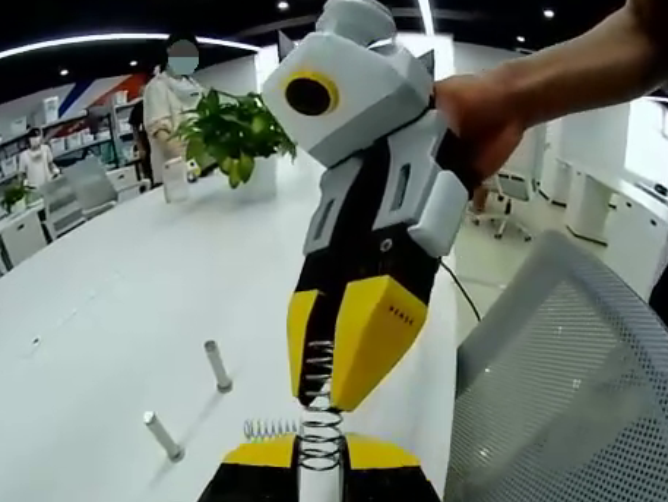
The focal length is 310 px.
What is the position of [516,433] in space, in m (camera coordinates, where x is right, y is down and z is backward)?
(0.154, 0.144, -0.188)

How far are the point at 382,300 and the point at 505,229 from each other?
10.337 ft

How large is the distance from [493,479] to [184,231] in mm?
725

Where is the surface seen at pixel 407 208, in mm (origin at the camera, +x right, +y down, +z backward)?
(27, -16, -110)

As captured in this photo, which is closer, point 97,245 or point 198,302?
point 198,302

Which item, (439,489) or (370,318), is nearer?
(370,318)

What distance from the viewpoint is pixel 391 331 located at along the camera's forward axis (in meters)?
0.099

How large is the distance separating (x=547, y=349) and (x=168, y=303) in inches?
18.58

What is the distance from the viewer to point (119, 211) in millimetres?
953

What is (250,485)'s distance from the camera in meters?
0.061

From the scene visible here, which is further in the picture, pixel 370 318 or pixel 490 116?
pixel 490 116

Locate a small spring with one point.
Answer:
(320, 419)

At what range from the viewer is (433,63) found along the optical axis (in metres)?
2.278

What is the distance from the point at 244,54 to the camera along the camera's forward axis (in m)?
5.357

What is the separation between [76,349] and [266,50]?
6.644 m

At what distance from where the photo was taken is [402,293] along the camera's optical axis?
100mm

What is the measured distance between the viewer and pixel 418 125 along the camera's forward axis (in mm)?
132

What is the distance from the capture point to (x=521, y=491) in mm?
142
